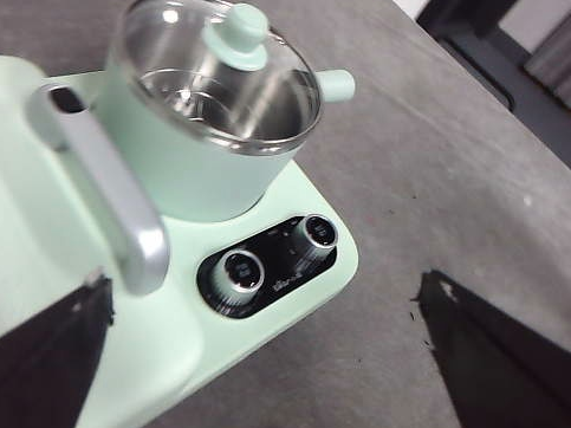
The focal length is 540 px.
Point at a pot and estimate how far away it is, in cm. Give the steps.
Location: (215, 63)
Edge pixels: (120, 20), (282, 167)
Apparent size = sqrt((282 - 120)^2 + (167 - 20)^2) = 219 px
Real size: about 15.0 cm
Depth = focal length * real size / apparent size = 540 * 15.0 / 219 = 37.0 cm
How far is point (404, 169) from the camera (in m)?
0.661
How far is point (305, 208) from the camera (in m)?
0.455
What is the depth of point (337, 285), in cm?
41.8
